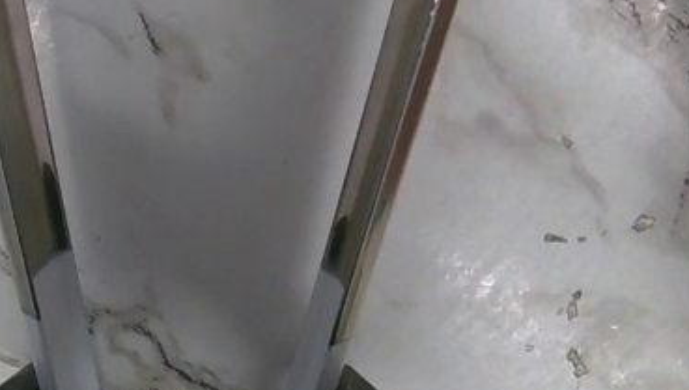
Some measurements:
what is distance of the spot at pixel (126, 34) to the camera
Measured from the camera, the spot at pixel (126, 34) is 12.3 centimetres away.
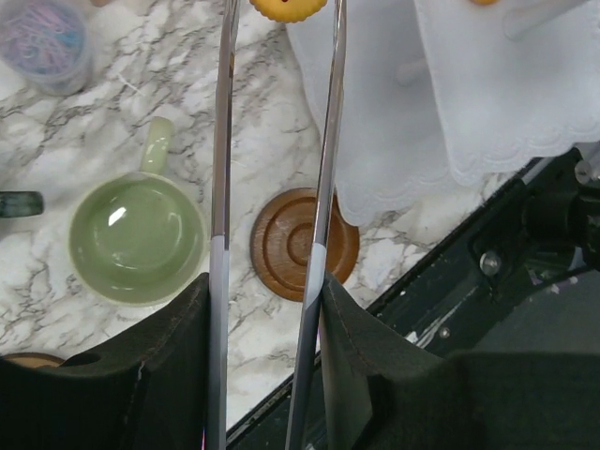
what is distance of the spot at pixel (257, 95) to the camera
Measured from the camera, the spot at pixel (257, 95) is 36.5 centimetres away.
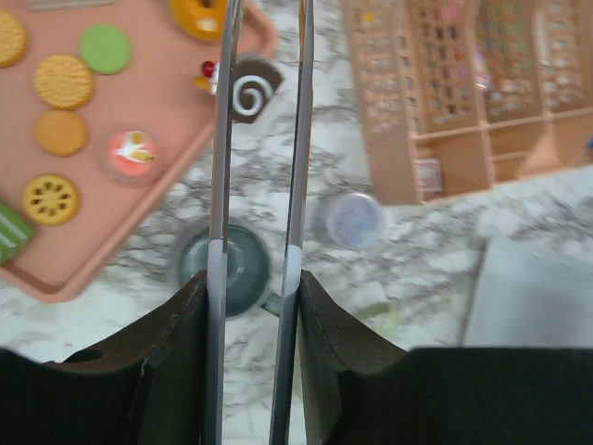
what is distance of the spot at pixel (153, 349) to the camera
Measured from the camera, the spot at pixel (153, 349) is 7.6 centimetres away.
